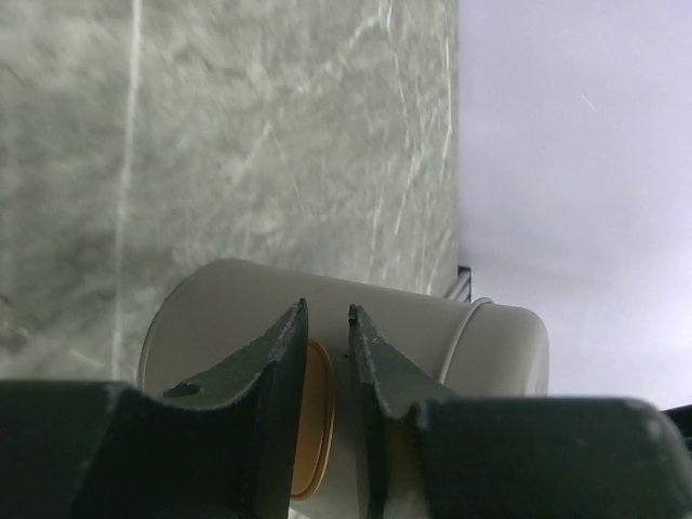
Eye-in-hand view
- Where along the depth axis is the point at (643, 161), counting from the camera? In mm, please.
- 483 mm.
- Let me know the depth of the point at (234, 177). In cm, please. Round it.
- 23 cm.
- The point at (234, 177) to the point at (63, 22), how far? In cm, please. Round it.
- 10 cm.
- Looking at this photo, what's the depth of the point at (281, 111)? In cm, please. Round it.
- 25 cm.
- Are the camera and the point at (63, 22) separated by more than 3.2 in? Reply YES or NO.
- YES.
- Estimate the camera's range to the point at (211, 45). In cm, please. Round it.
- 20 cm.
